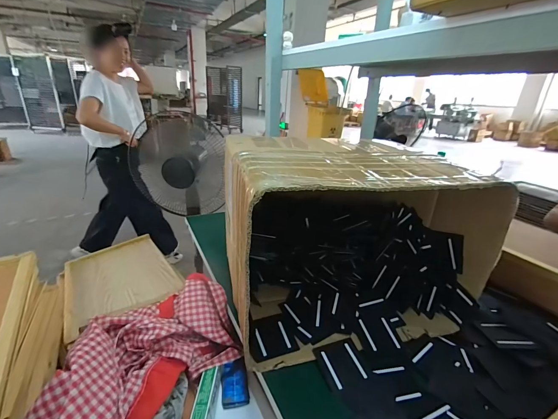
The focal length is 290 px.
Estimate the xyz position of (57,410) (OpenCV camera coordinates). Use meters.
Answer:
(-0.298, 0.271, 0.380)

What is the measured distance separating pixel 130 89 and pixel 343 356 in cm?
186.1

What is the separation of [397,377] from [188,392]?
37.0 cm

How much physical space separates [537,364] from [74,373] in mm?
731

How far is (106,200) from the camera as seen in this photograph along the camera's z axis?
1.930 metres

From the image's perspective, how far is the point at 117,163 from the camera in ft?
5.728

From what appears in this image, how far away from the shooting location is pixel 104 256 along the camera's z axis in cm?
108.0

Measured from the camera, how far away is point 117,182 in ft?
6.077

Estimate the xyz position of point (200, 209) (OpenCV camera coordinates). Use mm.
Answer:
(-355, 0, 1292)

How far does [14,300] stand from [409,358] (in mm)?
696

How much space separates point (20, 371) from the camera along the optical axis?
1.457 feet

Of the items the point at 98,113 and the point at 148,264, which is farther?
the point at 98,113

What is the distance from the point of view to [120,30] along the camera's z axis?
148.2 cm

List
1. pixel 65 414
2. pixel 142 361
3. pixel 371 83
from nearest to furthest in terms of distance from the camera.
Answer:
pixel 65 414, pixel 142 361, pixel 371 83

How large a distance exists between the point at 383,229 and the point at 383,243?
0.131 ft

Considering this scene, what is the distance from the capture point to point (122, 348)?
535 millimetres

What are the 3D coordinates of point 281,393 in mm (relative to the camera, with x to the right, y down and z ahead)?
(4, 295, 456)

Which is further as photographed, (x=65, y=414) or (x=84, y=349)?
(x=84, y=349)

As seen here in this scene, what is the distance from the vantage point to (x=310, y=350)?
51.3 cm

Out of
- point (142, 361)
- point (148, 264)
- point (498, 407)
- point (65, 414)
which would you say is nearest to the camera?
point (65, 414)

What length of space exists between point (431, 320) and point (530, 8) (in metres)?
0.542

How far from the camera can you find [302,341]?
0.530 m

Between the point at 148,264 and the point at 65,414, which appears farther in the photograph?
the point at 148,264
